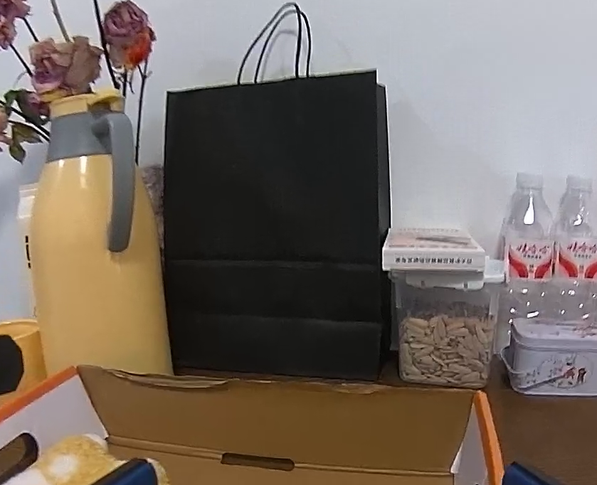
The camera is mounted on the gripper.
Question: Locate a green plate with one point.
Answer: Not in the image

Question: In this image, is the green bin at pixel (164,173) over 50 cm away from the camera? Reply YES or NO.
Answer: Green bin not found

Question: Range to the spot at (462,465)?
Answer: 31.7 cm

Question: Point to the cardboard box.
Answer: (302,427)

